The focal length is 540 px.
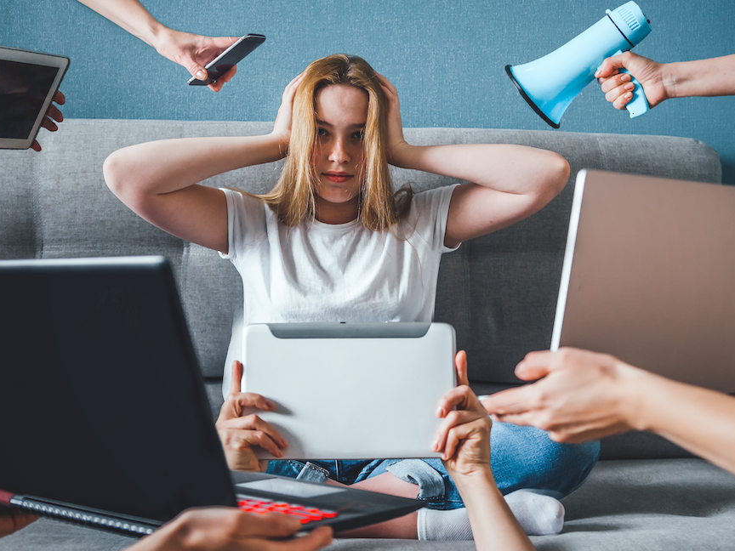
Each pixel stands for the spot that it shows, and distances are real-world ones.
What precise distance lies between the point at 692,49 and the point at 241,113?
1.41m

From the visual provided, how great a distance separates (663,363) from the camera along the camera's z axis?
750 millimetres

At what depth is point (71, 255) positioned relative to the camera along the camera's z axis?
1317mm

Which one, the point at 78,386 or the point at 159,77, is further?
the point at 159,77

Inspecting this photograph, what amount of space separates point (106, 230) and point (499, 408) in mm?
1064

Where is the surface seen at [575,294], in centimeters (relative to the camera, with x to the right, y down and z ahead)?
(27, 2, 68)

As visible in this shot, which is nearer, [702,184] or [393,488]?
[702,184]

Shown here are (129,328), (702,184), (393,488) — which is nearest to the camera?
(129,328)

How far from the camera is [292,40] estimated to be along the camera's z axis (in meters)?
1.58

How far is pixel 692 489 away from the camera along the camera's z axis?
119cm

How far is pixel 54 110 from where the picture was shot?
1.07m

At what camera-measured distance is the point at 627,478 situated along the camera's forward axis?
1.28 m

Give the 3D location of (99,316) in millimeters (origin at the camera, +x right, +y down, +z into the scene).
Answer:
(-199, 31, 397)

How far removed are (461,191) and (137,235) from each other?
0.81 m

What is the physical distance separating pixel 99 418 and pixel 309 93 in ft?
2.97

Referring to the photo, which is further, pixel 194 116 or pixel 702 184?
pixel 194 116

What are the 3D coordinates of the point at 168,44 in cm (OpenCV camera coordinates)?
(-47, -55, 127)

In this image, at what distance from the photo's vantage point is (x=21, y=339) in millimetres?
420

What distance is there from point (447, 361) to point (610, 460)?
34.2 inches

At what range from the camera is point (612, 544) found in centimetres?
83

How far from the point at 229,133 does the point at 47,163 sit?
45 centimetres

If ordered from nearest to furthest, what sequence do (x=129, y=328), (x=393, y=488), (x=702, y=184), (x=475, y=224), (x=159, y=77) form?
(x=129, y=328) → (x=702, y=184) → (x=393, y=488) → (x=475, y=224) → (x=159, y=77)

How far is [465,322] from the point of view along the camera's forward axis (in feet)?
4.60
